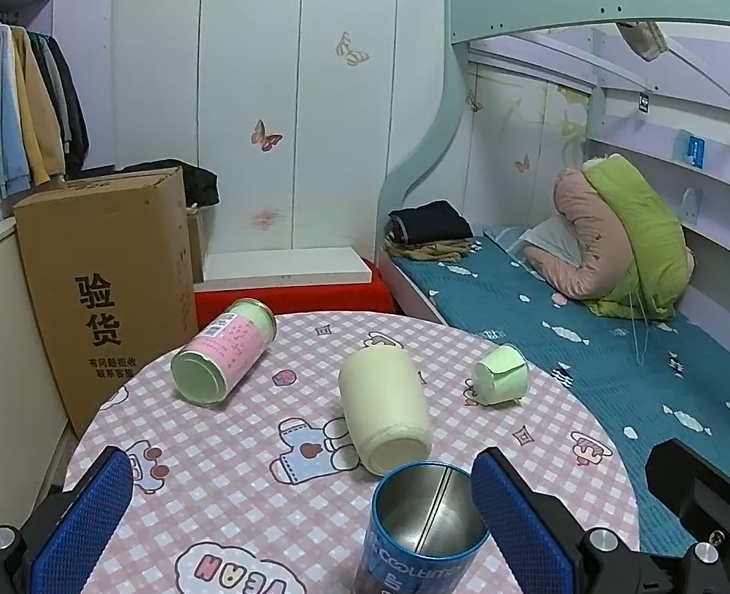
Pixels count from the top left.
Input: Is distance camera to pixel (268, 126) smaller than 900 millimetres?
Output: no
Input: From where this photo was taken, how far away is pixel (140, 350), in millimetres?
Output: 1079 millimetres
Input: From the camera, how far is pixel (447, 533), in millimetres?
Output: 204 millimetres
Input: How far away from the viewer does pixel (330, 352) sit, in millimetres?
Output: 533 millimetres
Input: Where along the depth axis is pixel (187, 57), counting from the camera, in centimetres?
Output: 138.0 centimetres
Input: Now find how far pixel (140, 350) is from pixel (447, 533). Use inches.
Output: 43.7 inches
